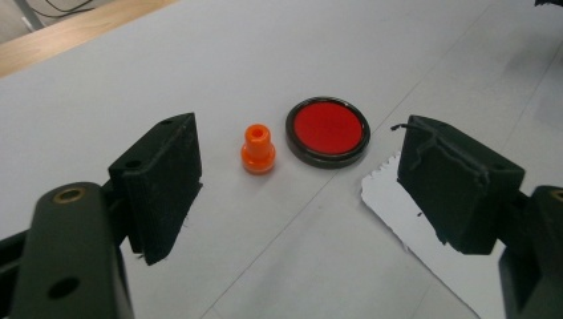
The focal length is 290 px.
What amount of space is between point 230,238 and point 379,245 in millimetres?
99

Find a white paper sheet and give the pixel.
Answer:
(426,230)

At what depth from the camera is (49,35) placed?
33.5cm

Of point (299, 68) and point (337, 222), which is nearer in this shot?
point (337, 222)

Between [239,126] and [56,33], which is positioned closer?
[239,126]

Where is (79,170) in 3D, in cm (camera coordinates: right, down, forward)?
(-15.3, 0.8, 21.6)

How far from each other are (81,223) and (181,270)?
0.131m

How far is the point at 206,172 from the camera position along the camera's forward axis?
21.9 centimetres

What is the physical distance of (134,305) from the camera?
166 mm

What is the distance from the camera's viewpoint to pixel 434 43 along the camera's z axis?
0.329 meters

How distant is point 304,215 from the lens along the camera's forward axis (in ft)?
0.662

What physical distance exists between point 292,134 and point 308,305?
12.1 centimetres

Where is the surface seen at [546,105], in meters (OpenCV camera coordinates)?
(0.255, -0.052, 0.276)

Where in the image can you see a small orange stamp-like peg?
[258,149]

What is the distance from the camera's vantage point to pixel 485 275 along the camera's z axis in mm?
183

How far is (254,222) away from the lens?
0.197m

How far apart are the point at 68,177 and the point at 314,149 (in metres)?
0.184

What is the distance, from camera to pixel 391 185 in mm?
216

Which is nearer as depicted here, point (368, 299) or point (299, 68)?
point (368, 299)
